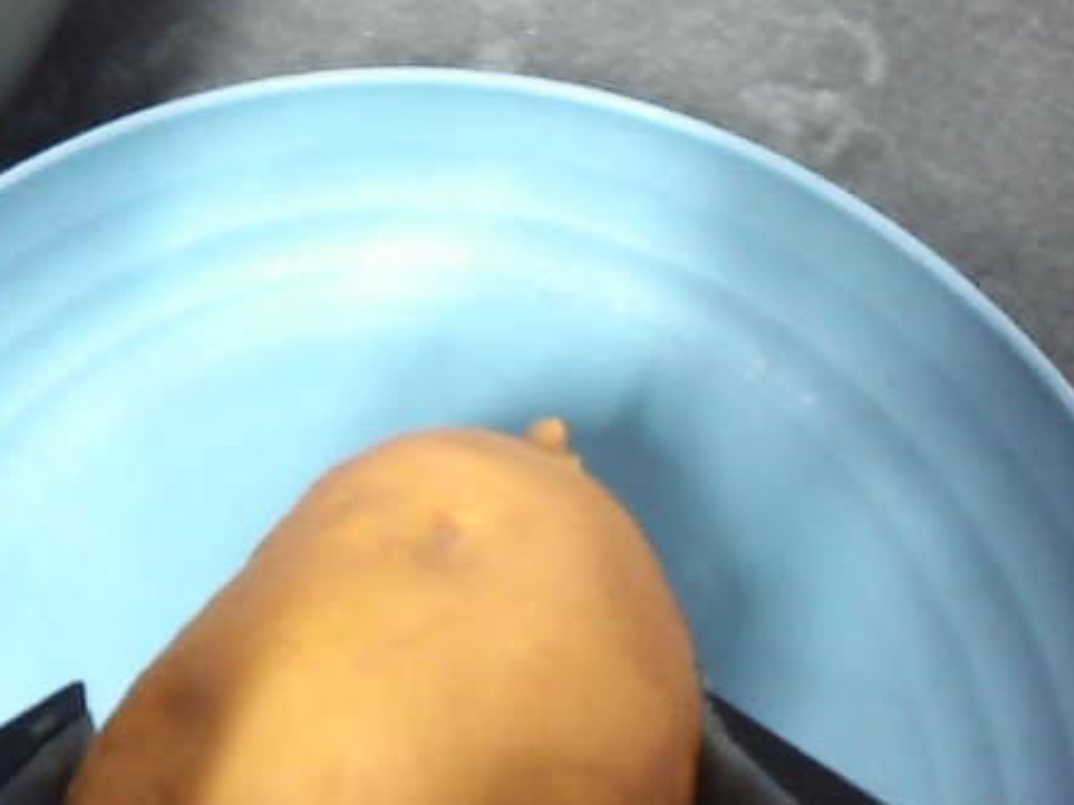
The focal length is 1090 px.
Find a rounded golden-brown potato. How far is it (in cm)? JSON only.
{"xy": [398, 769], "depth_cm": 8.6}
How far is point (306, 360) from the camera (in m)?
0.16
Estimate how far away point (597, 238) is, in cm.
15.1
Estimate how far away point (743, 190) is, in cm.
13.9
